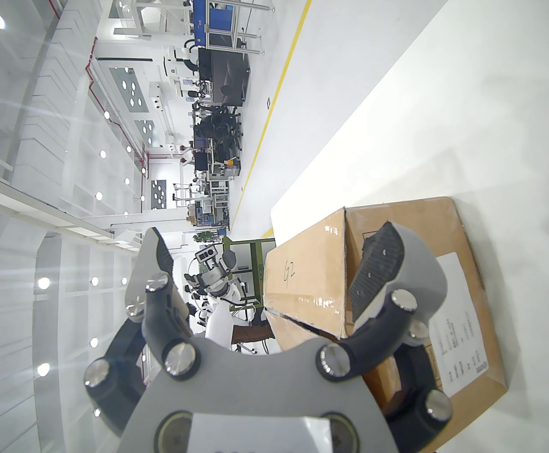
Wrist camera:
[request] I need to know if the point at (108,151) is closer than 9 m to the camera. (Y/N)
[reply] Y
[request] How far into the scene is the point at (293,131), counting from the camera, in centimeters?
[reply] Somewhere near 210.2 cm.
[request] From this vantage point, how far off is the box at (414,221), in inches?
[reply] It's about 8.3 in away.
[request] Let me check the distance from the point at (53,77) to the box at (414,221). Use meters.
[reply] That's roughly 5.827 m.
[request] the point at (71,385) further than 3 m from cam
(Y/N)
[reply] Y
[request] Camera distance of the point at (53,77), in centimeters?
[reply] 334.3 cm from the camera.
